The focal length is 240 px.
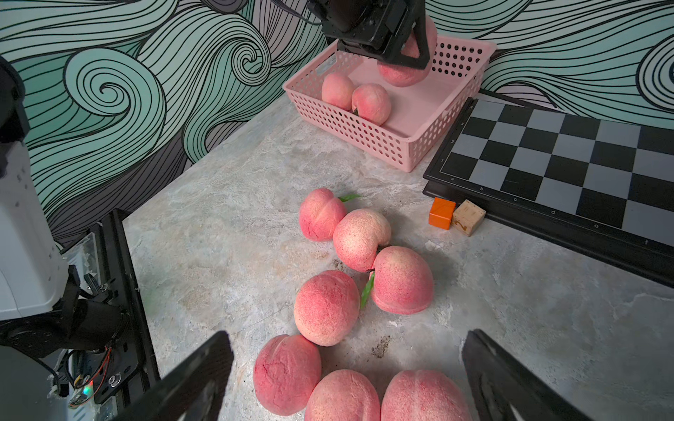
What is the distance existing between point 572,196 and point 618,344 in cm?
15.0

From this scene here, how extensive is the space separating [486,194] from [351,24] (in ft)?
0.823

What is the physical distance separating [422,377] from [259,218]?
0.348 m

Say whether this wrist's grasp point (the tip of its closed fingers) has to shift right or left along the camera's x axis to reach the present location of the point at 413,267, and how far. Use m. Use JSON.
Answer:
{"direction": "right", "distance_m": 0.077}

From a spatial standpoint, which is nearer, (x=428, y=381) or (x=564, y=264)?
(x=428, y=381)

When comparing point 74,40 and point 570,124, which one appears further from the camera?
point 74,40

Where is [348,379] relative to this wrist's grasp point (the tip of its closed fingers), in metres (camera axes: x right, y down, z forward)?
(0.005, 0.106, 0.137)

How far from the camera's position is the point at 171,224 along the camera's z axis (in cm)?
50.0

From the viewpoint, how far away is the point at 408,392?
211mm

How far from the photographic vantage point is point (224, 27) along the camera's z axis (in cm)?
55.3

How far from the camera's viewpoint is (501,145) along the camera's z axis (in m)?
0.346

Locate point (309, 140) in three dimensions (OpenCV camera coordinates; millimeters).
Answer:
(-76, -142, 526)

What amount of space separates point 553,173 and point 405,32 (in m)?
0.248

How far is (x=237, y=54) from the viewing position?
59.3 cm

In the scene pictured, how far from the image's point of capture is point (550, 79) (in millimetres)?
403

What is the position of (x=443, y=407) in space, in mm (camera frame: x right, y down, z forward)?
(83, 154, 196)

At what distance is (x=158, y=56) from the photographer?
504 millimetres

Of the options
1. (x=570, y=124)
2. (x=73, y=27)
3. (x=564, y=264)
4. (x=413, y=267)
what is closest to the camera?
(x=413, y=267)

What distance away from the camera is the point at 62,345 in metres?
0.327

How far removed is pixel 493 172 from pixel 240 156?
1.686 feet

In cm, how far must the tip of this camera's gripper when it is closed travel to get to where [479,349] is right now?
5.2

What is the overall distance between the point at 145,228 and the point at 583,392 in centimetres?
73.5

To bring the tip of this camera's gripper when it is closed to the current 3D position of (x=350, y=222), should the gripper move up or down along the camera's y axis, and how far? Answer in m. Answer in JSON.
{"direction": "up", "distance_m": 0.034}

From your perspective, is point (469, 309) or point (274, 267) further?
point (274, 267)

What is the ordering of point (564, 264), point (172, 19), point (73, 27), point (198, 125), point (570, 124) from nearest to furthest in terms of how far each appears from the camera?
point (564, 264) < point (570, 124) < point (73, 27) < point (172, 19) < point (198, 125)

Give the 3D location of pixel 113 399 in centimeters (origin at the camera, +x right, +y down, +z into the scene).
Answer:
(-32.7, 25.4, 33.6)

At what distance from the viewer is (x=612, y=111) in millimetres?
369
